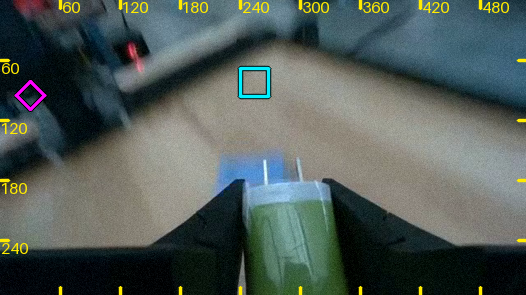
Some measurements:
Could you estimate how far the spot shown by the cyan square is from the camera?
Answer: 43.8 centimetres
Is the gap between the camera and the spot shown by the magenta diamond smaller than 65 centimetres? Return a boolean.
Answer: true
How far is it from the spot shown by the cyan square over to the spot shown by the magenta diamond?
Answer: 31.2 centimetres
